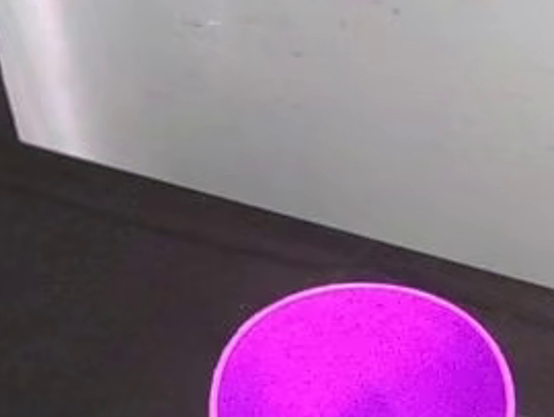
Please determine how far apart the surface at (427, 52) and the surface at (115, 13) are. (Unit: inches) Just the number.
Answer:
14.3
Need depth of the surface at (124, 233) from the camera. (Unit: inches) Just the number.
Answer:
19.4
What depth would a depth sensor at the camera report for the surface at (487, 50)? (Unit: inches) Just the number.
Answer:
26.1
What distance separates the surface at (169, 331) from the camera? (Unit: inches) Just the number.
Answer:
16.1
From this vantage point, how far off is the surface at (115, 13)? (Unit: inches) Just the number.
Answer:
35.0
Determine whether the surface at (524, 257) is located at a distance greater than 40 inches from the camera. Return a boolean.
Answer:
false
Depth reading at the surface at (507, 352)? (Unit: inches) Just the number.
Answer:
14.8
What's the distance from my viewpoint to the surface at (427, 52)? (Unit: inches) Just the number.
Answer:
27.4
